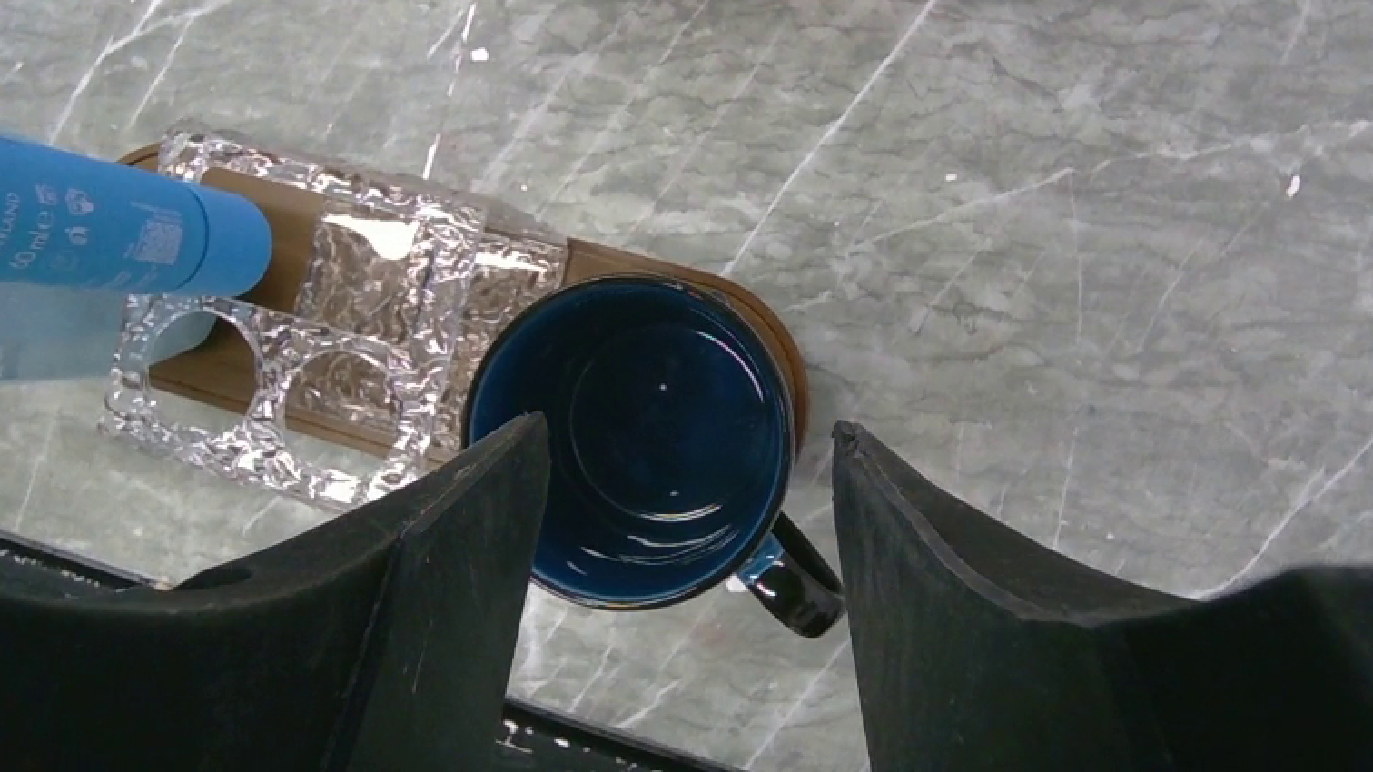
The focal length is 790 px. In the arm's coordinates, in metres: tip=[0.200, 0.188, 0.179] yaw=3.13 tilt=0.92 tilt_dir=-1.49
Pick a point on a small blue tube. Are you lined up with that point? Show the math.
Small blue tube: at (51, 217)
Going straight down, the gripper lands at: (751, 406)
Gap right in the picture ≈ -0.127 m
Gap up in the picture ≈ 0.044 m
Picture right, in the arm's axes = (cos(yaw), sin(yaw)) = (cos(3.13), sin(3.13)) = (-1.000, 0.012)
Picture up, in the arm's axes = (-sin(yaw), cos(yaw)) = (-0.012, -1.000)
Move = gap right × picture right + gap up × picture up = -0.127 × (-1.000, 0.012) + 0.044 × (-0.012, -1.000) = (0.126, -0.046) m
Goal = tip + move = (0.200, 0.188) + (0.126, -0.046) = (0.326, 0.142) m
Distance to move = √(0.126² + (-0.046)²) = 0.134 m
Lined up (within 0.02 m)? 0.134 ≥ 0.02, so no
